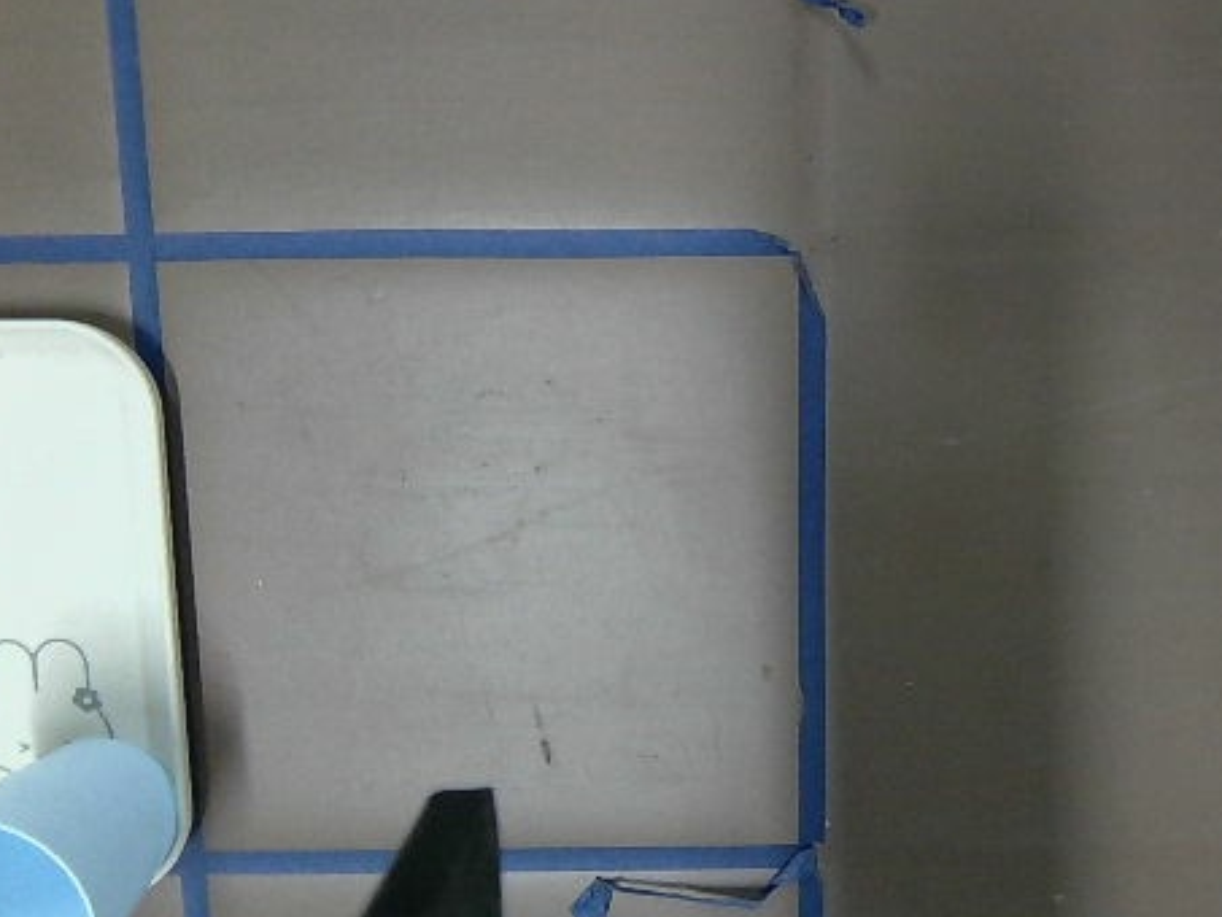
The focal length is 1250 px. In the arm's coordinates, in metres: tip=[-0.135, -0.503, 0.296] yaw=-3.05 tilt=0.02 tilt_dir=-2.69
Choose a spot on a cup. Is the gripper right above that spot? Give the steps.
Cup: at (47, 899)
Going straight down, the gripper lands at: (817, 434)
Error right in the image ≈ -0.286 m
Error up in the image ≈ -0.164 m
Image right, in the arm's axes = (cos(yaw), sin(yaw)) = (cos(-3.05), sin(-3.05)) = (-0.996, -0.091)
Image up, in the arm's axes = (-sin(yaw), cos(yaw)) = (0.091, -0.996)
Move = error right × image right + error up × image up = -0.286 × (-0.996, -0.091) + (-0.164) × (0.091, -0.996) = (0.270, 0.189) m
Goal = tip + move = (-0.135, -0.503) + (0.270, 0.189) = (0.135, -0.314) m
Distance to move = √(0.270² + 0.189²) = 0.330 m
Lined up (within 0.02 m)? 0.330 ≥ 0.02, so no
